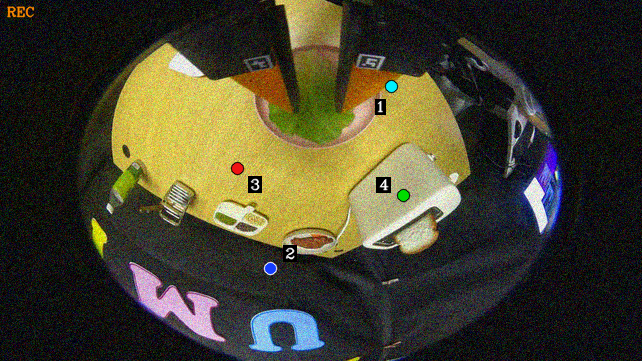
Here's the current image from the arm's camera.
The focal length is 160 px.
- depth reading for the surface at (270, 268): 53.4 centimetres
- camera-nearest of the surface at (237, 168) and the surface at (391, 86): The surface at (391, 86)
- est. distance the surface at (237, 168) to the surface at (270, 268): 48.9 centimetres
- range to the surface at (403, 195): 25.7 centimetres
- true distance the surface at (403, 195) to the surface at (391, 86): 22.7 centimetres
